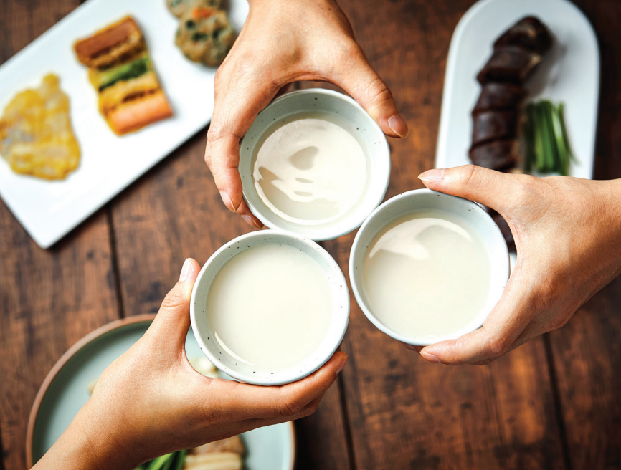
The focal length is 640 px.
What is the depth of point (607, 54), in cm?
54.4
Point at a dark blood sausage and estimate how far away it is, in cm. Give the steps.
Location: (505, 100)
Edge pixels: (509, 248), (522, 18)
Size in pixels = sqrt((522 - 509)^2 + (248 - 18)^2) = 230 px
True size: about 18.6 cm
Depth = focal length * true size / size in pixels = 640 * 18.6 / 230 = 51.8 cm
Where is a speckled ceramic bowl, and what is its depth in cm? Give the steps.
Location: (236, 363)
Edge pixels: (193, 327), (348, 290)
Size in pixels = sqrt((348 - 193)^2 + (327 - 290)^2) = 159 px
True size: about 9.1 cm
Depth = focal length * true size / size in pixels = 640 * 9.1 / 159 = 36.6 cm
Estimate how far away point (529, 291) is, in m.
0.363
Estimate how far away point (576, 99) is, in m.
0.530
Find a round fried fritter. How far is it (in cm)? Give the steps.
Location: (205, 36)
Edge pixels: (186, 12), (224, 59)
Size in pixels = sqrt((224 - 186)^2 + (59 - 12)^2) = 60 px
True size: about 4.9 cm
Depth = focal length * true size / size in pixels = 640 * 4.9 / 60 = 52.3 cm
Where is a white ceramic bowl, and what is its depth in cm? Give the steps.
Location: (447, 206)
Edge pixels: (352, 248), (508, 253)
Size in pixels = sqrt((508 - 352)^2 + (253 - 248)^2) = 156 px
True size: about 9.2 cm
Depth = focal length * true size / size in pixels = 640 * 9.2 / 156 = 37.7 cm
